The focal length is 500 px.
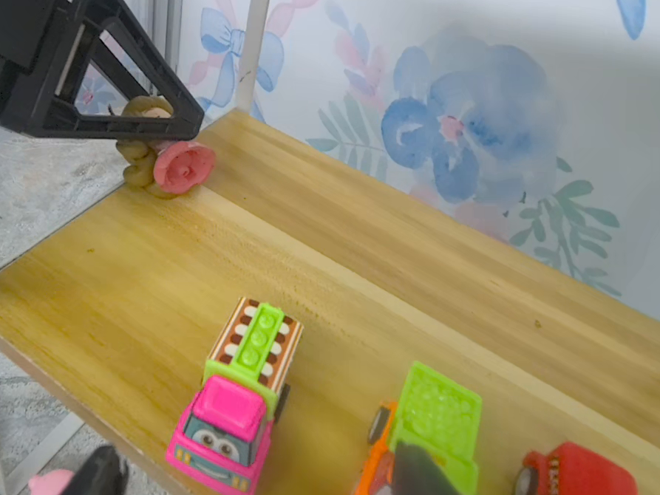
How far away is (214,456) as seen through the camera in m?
0.154

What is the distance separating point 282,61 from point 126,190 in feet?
1.104

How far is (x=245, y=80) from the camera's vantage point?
0.997ft

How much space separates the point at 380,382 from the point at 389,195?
0.119 metres

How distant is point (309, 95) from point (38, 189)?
28.8 cm

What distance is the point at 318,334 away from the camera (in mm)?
216

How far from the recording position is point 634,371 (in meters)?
0.255

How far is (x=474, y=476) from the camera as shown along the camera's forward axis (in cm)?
16.1

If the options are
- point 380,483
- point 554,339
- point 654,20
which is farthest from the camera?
point 654,20

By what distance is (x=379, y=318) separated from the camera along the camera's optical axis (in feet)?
0.761

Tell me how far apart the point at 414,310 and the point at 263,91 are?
1.300 feet

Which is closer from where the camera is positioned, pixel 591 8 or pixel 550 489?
pixel 550 489

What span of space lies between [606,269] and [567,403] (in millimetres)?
219

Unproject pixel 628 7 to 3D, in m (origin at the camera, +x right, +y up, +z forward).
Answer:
(0.190, 0.148, 0.340)

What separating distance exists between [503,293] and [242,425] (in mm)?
162

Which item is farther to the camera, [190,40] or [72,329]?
[190,40]

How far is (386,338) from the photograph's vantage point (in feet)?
0.740

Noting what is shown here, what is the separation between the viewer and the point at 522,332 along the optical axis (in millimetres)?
251

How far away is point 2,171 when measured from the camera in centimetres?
44.5

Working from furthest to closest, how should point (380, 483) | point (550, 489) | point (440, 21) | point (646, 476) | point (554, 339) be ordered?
point (440, 21)
point (554, 339)
point (646, 476)
point (550, 489)
point (380, 483)

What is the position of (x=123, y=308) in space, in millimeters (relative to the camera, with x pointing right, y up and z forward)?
(-85, -23, 196)

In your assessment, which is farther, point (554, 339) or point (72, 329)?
point (554, 339)

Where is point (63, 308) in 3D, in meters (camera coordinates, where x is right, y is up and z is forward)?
(-0.107, -0.023, 0.188)
